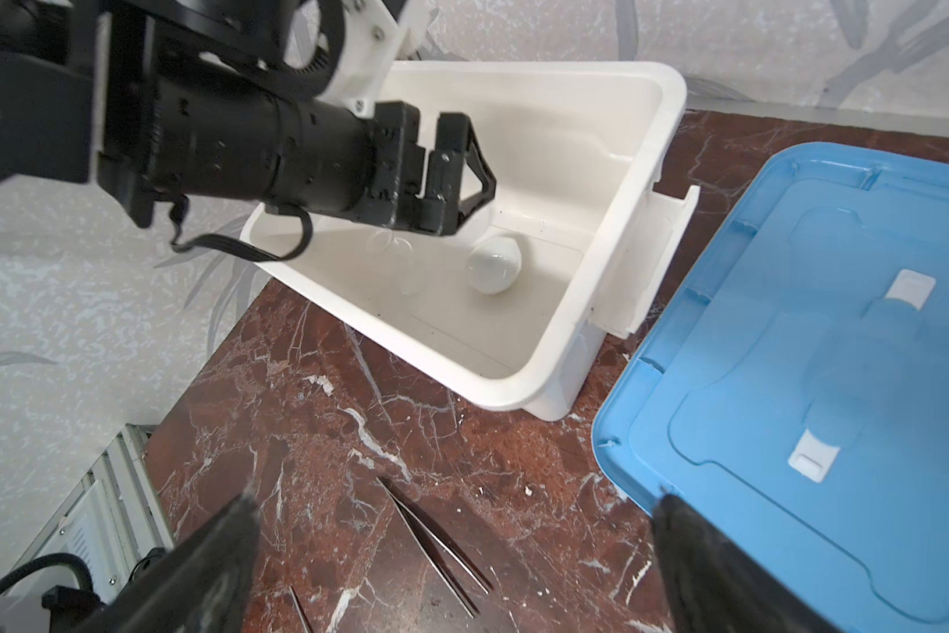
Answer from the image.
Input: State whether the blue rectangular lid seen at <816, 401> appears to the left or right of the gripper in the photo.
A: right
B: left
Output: A
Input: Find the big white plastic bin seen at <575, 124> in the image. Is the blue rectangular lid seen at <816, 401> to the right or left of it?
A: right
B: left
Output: A
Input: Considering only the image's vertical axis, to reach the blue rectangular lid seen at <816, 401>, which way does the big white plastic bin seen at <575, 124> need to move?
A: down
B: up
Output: A
